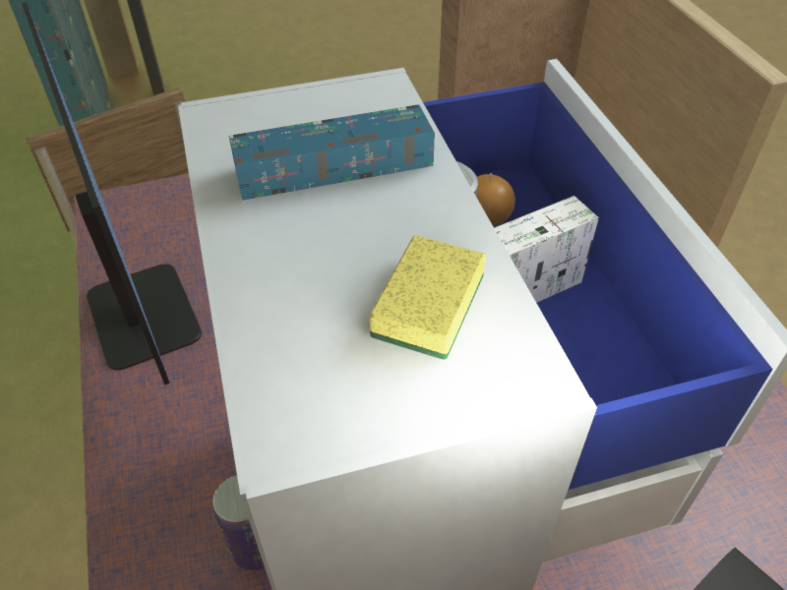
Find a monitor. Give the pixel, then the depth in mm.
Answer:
(150,282), 1405 mm

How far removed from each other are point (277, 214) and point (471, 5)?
1806 mm

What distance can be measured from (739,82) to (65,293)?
2271 millimetres

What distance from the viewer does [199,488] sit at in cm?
112.4

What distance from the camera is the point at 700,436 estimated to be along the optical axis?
61.6cm

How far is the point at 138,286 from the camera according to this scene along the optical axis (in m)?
1.398

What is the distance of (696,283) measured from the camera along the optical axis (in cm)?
62.5

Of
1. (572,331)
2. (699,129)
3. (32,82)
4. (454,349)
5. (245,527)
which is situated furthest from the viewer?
(32,82)

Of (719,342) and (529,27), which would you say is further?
(529,27)

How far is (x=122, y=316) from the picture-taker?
1.348 metres

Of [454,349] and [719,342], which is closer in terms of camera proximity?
[454,349]

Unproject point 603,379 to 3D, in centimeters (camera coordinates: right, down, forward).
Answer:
(19.9, 8.0, 69.3)

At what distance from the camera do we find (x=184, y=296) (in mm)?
1380

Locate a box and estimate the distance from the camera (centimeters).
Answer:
(332, 150), 63.3 centimeters

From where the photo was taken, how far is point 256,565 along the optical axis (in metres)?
1.022

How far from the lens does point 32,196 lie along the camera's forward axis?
3037 mm

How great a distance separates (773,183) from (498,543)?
2.946 m

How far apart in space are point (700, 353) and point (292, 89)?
47.5 centimetres

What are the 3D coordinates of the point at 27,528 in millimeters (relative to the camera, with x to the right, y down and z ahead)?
(-1028, 656, 2057)
